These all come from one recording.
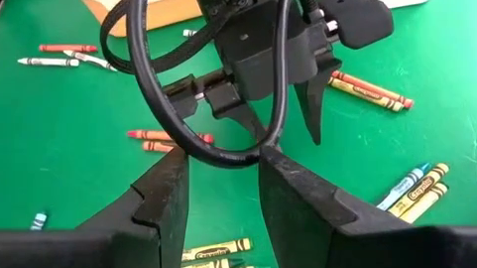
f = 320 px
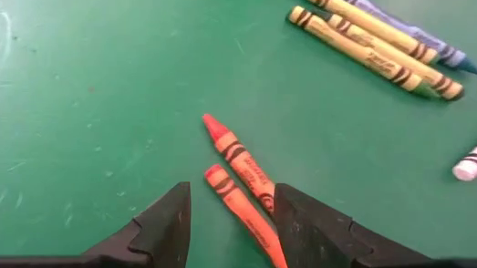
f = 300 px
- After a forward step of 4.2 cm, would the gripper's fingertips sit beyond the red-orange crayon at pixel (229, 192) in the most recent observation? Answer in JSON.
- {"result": true}
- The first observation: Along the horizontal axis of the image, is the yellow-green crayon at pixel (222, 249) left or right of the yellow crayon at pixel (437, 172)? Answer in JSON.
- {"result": "left"}
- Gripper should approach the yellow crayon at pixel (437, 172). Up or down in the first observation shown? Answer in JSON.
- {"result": "down"}
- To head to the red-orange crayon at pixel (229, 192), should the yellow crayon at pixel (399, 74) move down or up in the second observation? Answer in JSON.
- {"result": "down"}
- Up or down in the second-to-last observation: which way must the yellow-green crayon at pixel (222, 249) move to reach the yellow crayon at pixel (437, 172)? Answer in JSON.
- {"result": "up"}
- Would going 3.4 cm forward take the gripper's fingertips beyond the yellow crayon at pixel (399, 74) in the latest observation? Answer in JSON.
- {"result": false}
